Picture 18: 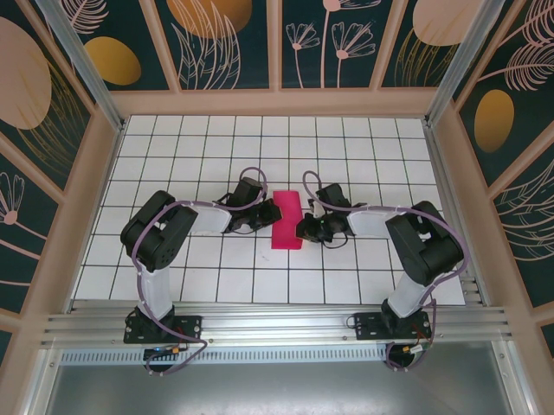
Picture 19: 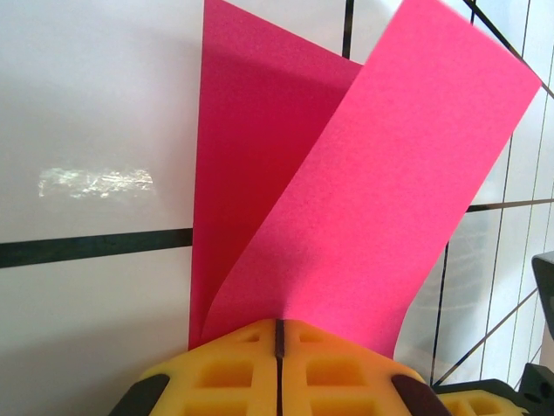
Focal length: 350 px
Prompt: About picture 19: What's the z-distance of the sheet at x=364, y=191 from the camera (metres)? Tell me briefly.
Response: Somewhere near 0.099 meters.

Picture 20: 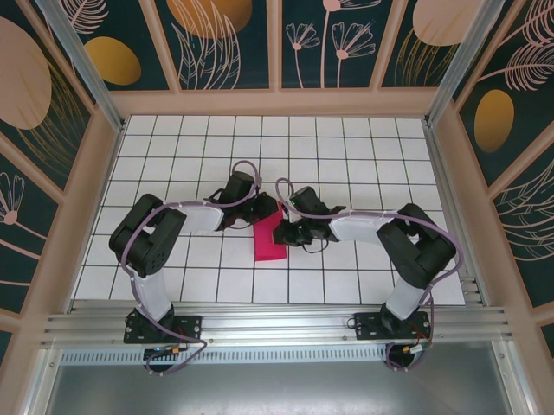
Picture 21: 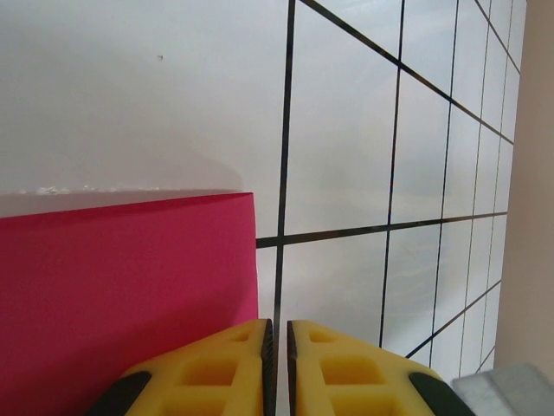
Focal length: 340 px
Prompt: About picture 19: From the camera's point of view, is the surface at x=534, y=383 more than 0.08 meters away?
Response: yes

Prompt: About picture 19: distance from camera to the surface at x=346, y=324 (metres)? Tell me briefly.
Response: Estimated at 0.115 meters.

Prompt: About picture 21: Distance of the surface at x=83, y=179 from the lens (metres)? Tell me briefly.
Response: Approximately 0.086 meters.

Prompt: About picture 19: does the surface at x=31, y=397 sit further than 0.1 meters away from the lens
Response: no

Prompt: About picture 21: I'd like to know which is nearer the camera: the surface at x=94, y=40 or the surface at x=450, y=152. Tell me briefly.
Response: The surface at x=94, y=40, by the look of it.

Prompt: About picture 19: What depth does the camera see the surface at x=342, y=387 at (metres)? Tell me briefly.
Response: The depth is 0.059 meters.

